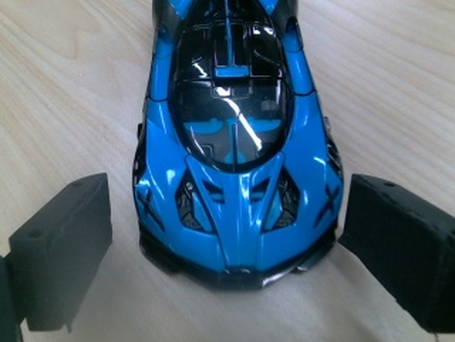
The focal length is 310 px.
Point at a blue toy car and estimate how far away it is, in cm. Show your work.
Location: (239, 170)
Edge pixels: (138, 143), (333, 143)
Apparent size = 333 - 138 = 195 px
Real size ~ 6.6 cm
Distance from the camera = focal length * real size / apparent size = 310 * 6.6 / 195 = 10.5 cm
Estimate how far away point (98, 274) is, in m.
0.11
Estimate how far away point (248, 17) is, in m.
0.12
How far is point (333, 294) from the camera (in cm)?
10.2
